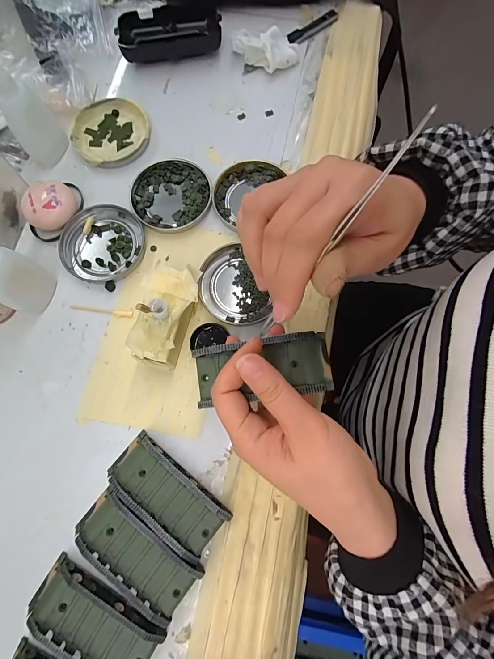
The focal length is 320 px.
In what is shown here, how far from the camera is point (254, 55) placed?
0.361 meters

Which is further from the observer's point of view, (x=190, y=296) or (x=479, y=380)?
(x=190, y=296)

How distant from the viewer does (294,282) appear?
163 millimetres

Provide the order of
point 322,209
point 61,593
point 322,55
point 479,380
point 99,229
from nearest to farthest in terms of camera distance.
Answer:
point 322,209 → point 479,380 → point 61,593 → point 99,229 → point 322,55

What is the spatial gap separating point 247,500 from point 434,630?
135mm

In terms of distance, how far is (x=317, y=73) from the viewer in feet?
1.222

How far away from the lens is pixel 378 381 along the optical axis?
1.032 ft

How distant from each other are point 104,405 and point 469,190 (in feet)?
1.012

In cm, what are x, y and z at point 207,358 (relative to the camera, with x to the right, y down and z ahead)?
(-3.0, 2.2, 23.8)

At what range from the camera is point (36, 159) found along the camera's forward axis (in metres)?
0.335

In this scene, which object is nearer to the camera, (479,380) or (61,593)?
(479,380)

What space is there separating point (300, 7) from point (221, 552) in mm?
578

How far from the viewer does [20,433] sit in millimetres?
267

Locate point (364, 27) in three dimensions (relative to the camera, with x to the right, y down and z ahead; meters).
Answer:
(0.137, -0.354, 0.399)

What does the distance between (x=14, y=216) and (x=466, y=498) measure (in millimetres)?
416

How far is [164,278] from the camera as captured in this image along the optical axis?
0.269 m

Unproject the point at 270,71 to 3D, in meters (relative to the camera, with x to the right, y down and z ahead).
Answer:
(0.025, -0.286, 0.371)

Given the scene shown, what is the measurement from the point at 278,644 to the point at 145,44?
58.2 cm

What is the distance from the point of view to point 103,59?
37.9cm

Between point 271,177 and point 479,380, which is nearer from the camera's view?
point 479,380

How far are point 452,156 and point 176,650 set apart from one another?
38.7cm

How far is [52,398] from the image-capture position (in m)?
0.274

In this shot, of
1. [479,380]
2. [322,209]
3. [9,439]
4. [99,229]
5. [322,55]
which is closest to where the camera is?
[322,209]
